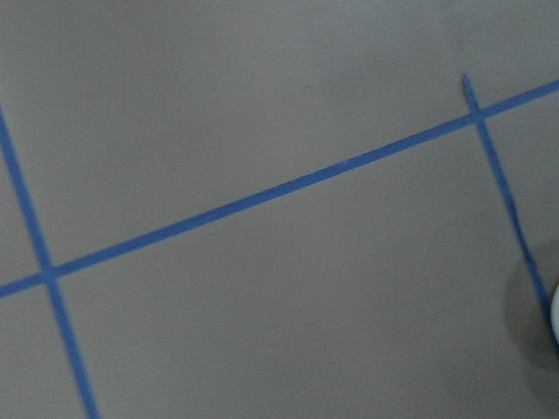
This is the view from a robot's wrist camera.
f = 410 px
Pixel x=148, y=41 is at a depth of 35.5 cm.
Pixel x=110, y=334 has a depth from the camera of 33.7 cm.
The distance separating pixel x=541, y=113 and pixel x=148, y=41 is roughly 37.1 cm.
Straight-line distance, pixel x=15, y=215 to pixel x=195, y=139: 16.0 cm.
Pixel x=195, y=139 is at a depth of 35.3 cm.
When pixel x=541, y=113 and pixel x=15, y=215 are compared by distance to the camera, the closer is pixel x=15, y=215.
